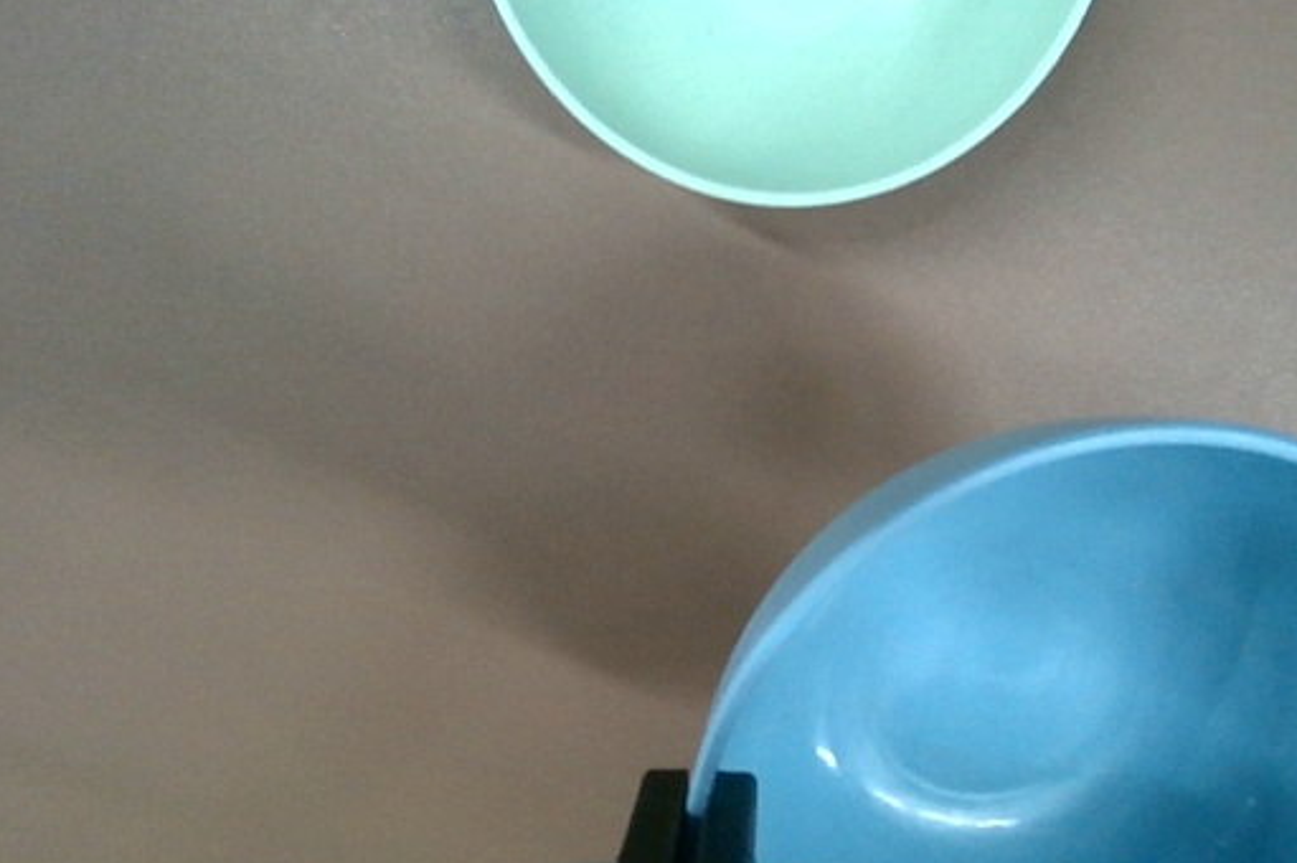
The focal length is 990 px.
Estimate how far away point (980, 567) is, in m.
0.19
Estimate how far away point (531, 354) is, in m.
0.28
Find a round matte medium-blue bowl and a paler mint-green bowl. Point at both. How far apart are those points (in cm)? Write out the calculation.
Round matte medium-blue bowl: pixel (1148, 699), depth ≈ 19.6 cm
Paler mint-green bowl: pixel (783, 39), depth ≈ 25.0 cm
Offset in the image plane ≈ 17.3 cm
Depth offset = 25.0 - 19.6 = 5.4 cm
Total distance = √(offset in the image plane² + depth offset²) = √(17.3² + 5.4²) = 18.1 cm
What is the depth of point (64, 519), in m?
0.29
